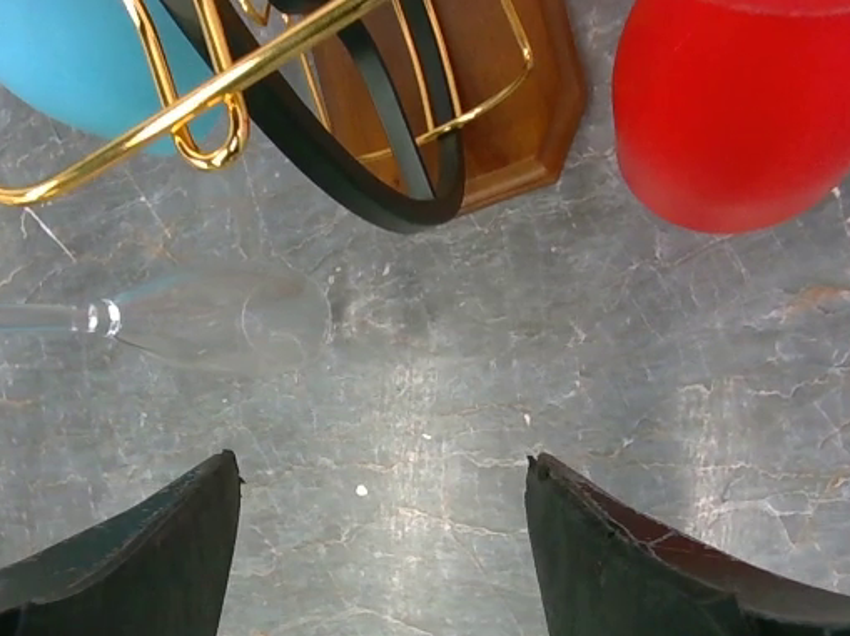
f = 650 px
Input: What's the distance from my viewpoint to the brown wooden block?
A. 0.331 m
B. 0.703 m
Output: A.
